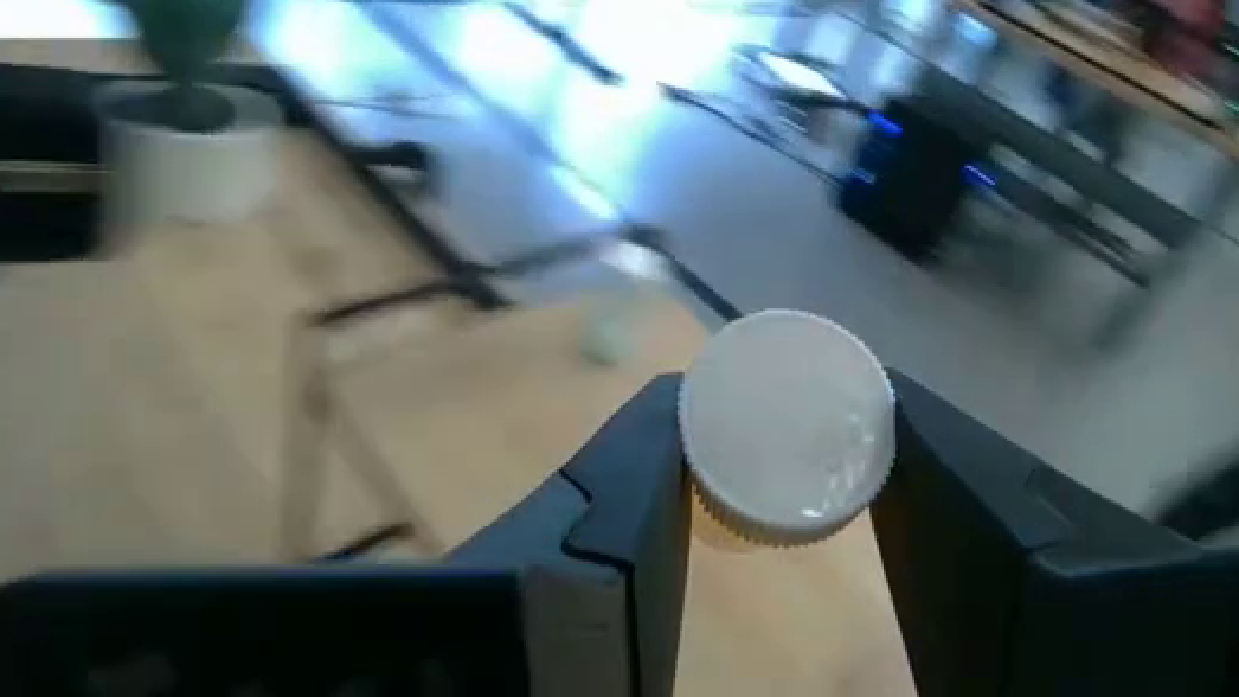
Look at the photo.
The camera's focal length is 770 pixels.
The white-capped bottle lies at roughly 9 cm from the camera.
